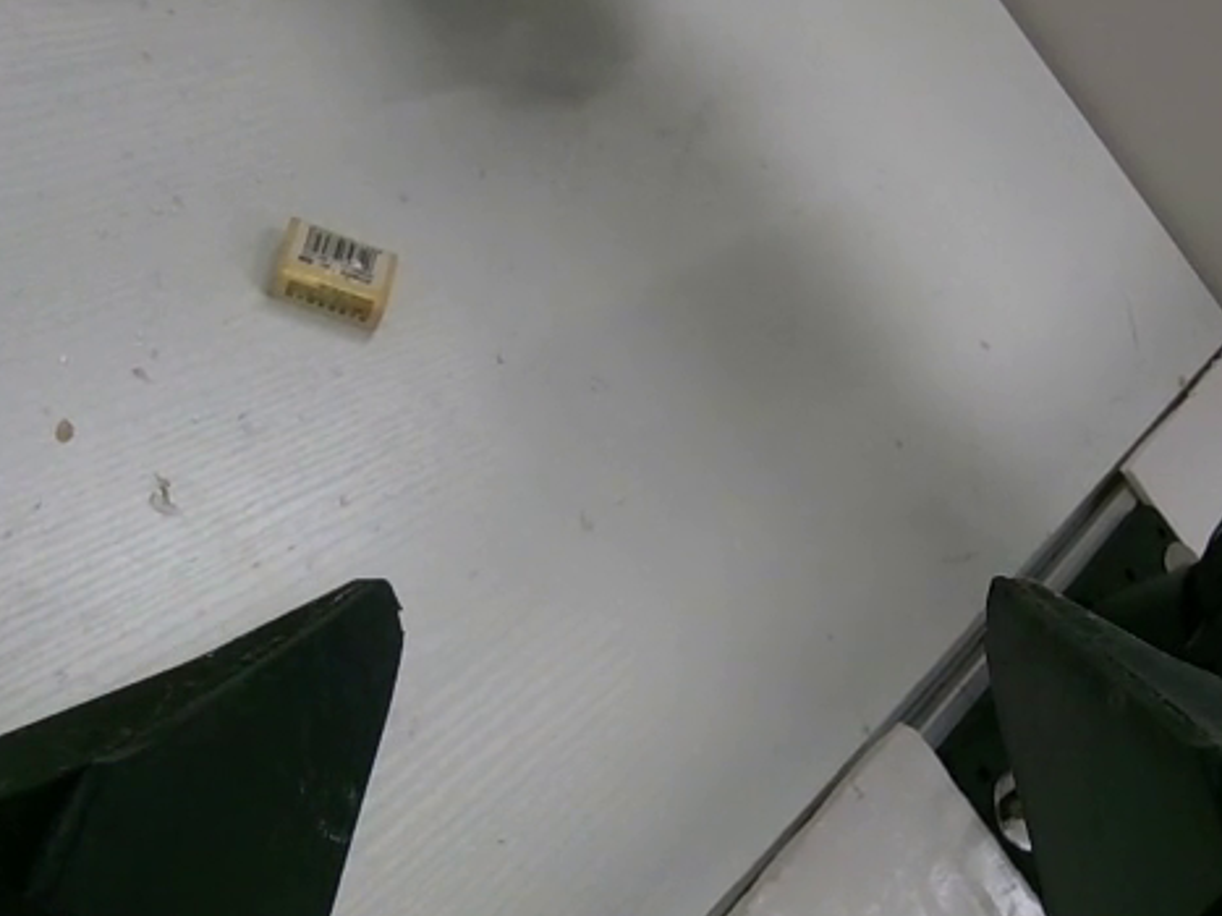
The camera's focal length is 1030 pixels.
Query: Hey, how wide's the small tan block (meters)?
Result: 0.032 m.
